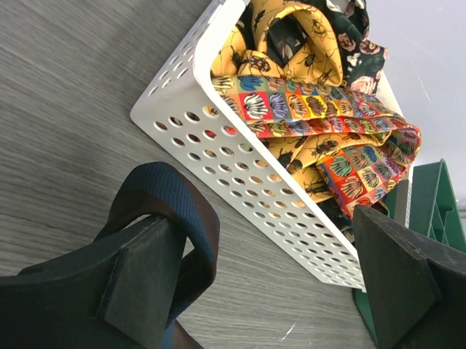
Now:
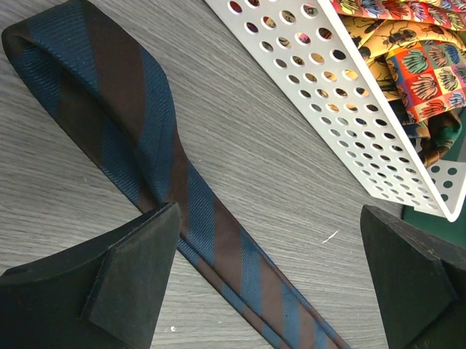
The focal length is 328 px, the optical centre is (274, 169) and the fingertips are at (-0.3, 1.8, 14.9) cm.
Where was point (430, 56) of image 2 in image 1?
[352, 160]
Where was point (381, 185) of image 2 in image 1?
[329, 273]
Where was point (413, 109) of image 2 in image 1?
[345, 207]
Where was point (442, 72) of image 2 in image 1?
[364, 172]
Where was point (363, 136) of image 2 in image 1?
[304, 235]
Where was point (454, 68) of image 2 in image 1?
[373, 166]
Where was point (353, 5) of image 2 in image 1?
[282, 128]
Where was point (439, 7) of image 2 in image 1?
[353, 117]
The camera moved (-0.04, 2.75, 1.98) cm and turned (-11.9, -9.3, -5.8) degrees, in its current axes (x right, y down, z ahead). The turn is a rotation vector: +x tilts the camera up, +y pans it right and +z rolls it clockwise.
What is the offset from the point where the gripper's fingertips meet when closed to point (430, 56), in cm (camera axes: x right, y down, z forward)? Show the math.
Match in image 1: (352, 160)
Lens distortion: small
Without the rotation = (352, 160) rotated by (11.9, 9.3, 5.8) degrees = (418, 100)
Shift in y = 100 - 56 = 44 px
Pixels from centre = 100 - 169 = -69 px
Depth = (focal length * move down - pixels from centre * move ahead) / shift = (328 * 2.75 - (-69) * 1.98) / 44 = (902 - (-136.62)) / 44 = 1038.62 / 44 = 23.6 cm
Right of the camera = (x - centre x) * depth / focal length = (430 - 274) * 23.6 / 328 = 11.2 cm
Down from the camera = (y - centre y) * depth / focal length = (56 - 169) * 23.6 / 328 = -8.1 cm
Offset = (right, down, depth) - fingertips = (11.2, -8.1, 23.6) - (-0.3, 1.8, 14.9) = (11.5, -9.9, 8.7) cm
If I closed now, would that point be between the fingertips? no
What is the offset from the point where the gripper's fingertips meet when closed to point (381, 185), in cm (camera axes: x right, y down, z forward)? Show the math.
Match in image 1: (329, 273)
Lens distortion: small
Without the rotation = (329, 273) rotated by (11.9, 9.3, 5.8) degrees = (375, 212)
Shift in y = 212 - 185 = 27 px
Pixels from centre = 212 - 169 = 43 px
Depth = (focal length * move down - pixels from centre * move ahead) / shift = (328 * 2.75 - 43 * 1.98) / 27 = (902 - 85.14) / 27 = 816.86 / 27 = 30.3 cm
Right of the camera = (x - centre x) * depth / focal length = (381 - 274) * 30.3 / 328 = 9.9 cm
Down from the camera = (y - centre y) * depth / focal length = (185 - 169) * 30.3 / 328 = 1.5 cm
Offset = (right, down, depth) - fingertips = (9.9, 1.5, 30.3) - (-0.3, 1.8, 14.9) = (10.2, -0.3, 15.4) cm
If I closed now, would that point be between the fingertips? no
